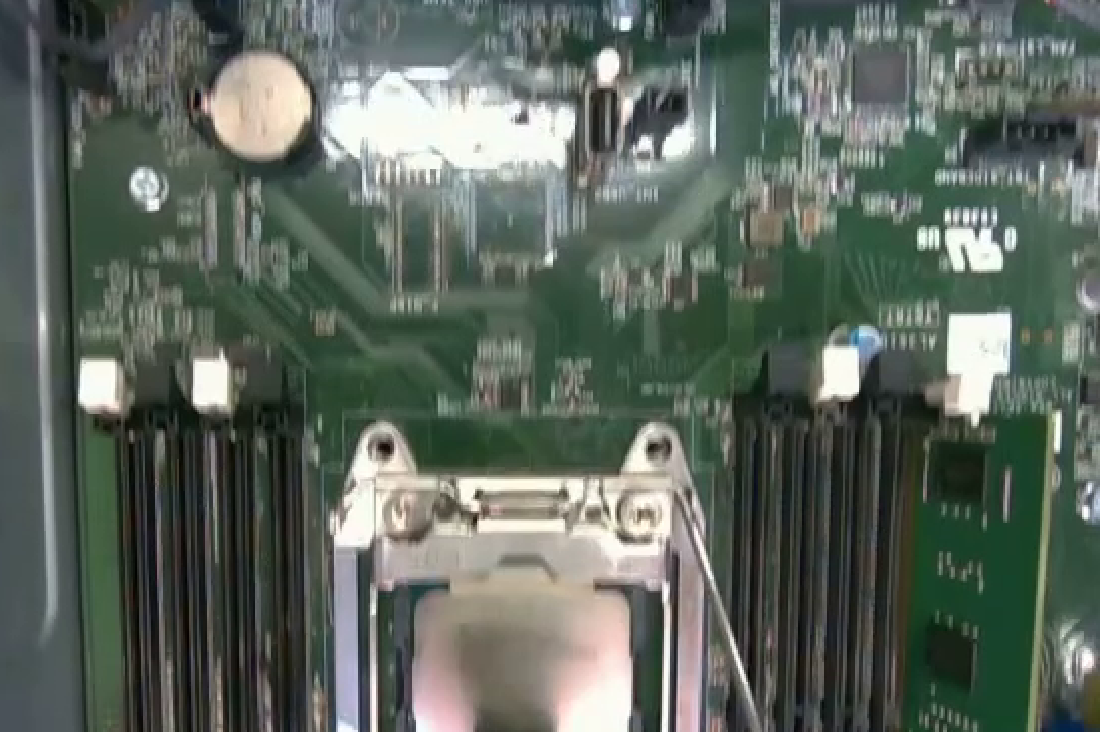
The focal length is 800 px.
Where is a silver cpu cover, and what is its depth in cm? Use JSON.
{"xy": [515, 608], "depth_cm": 15.7}
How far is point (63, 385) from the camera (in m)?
0.159
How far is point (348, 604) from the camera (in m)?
0.162
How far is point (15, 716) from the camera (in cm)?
14.4
